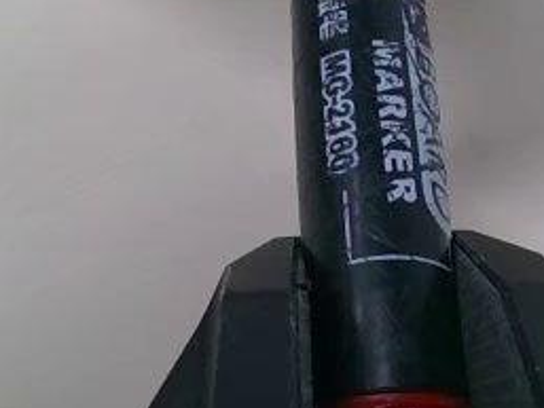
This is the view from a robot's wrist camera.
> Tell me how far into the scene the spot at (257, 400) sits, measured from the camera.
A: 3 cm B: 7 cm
B: 7 cm
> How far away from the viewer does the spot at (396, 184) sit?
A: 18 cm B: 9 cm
B: 9 cm
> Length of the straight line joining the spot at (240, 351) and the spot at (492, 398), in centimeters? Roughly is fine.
2 cm.
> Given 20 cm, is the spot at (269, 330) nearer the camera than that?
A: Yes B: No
A: Yes
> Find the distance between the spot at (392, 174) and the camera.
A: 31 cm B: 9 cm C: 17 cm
B: 9 cm
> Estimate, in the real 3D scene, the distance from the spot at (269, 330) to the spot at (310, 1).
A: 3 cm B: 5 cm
B: 5 cm
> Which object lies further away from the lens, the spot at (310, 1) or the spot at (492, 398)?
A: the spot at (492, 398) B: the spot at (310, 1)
B: the spot at (310, 1)
